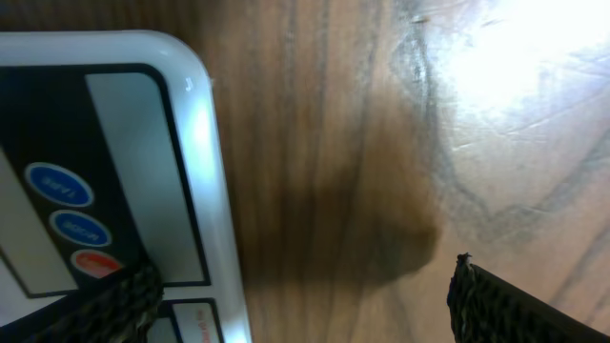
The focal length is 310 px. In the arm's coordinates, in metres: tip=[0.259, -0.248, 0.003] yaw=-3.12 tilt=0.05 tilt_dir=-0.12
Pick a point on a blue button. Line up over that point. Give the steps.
Blue button: at (53, 181)
Going straight down, the gripper lands at: (306, 248)
Gap right in the picture ≈ -0.063 m
Gap up in the picture ≈ 0.035 m
Picture right, in the arm's axes = (cos(yaw), sin(yaw)) = (cos(-3.12), sin(-3.12)) = (-1.000, -0.022)
Picture up, in the arm's axes = (-sin(yaw), cos(yaw)) = (0.022, -1.000)
Move = gap right × picture right + gap up × picture up = -0.063 × (-1.000, -0.022) + 0.035 × (0.022, -1.000) = (0.064, -0.034) m
Target = tip + move = (0.259, -0.248) + (0.064, -0.034) = (0.323, -0.282) m
Distance to move = √(0.064² + (-0.034)²) = 0.072 m
Lined up before moving (within 0.02 m)? 0.072 ≥ 0.02, so no
